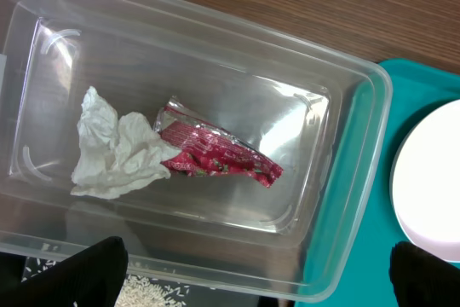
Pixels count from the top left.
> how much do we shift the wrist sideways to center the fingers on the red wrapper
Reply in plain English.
Close to 3.6 cm to the left.
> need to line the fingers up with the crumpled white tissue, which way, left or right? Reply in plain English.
Confirmed: left.
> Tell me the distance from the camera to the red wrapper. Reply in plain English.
The red wrapper sits about 25.9 cm away.
